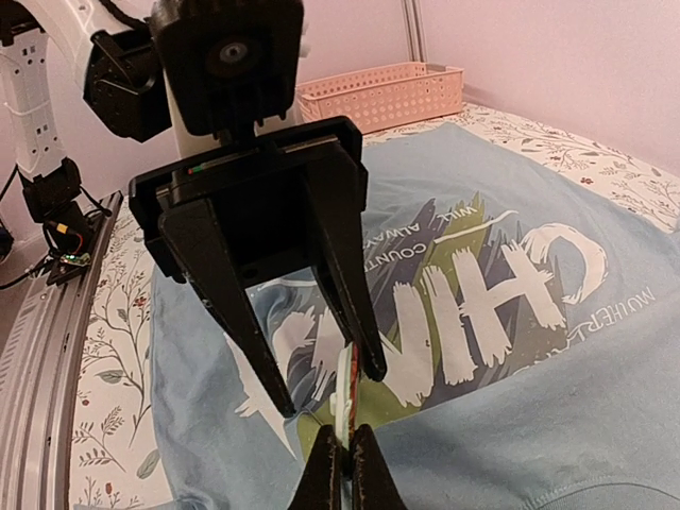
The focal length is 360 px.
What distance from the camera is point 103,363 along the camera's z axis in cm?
25.8

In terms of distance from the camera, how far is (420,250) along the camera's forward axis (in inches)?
12.01

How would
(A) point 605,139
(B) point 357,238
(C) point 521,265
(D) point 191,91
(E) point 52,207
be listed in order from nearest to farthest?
(D) point 191,91, (B) point 357,238, (C) point 521,265, (E) point 52,207, (A) point 605,139

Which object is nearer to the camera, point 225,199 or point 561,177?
point 225,199

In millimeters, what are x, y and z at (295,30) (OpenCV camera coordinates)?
(-12, -59, 83)

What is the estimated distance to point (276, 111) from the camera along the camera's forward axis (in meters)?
0.116

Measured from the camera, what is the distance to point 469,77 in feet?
2.171

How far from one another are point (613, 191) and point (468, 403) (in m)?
0.319

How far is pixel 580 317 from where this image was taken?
21.0 cm

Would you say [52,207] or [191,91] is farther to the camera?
[52,207]

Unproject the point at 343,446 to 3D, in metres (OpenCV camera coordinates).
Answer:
(0.000, 0.049, 0.082)

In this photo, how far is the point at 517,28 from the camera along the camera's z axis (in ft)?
1.623

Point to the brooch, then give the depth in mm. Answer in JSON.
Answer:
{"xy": [346, 395], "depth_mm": 97}

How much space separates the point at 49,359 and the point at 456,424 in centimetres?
36.3

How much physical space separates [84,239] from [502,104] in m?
0.758

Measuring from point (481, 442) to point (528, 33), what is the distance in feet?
2.031

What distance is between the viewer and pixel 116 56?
0.175 meters

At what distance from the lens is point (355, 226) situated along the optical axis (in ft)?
0.418
